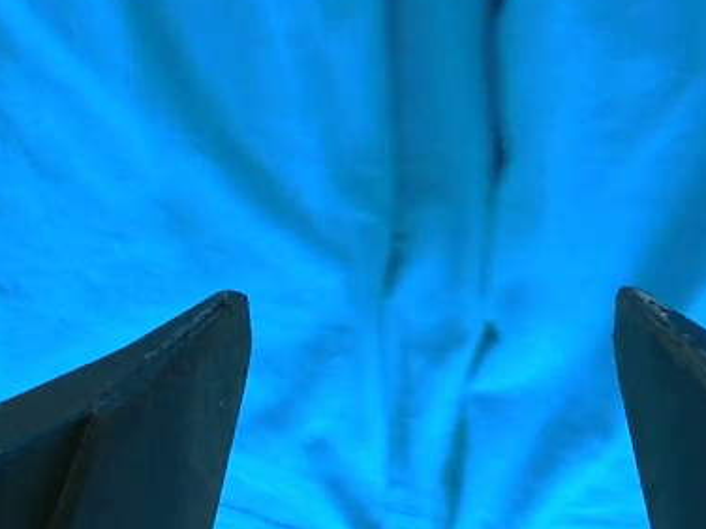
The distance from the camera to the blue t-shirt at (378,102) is 168 mm.
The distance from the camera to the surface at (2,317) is 199 mm.
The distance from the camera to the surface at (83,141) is 178 mm.
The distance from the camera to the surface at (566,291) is 188 mm.
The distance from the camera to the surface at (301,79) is 167 mm.
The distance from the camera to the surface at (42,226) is 188 mm.
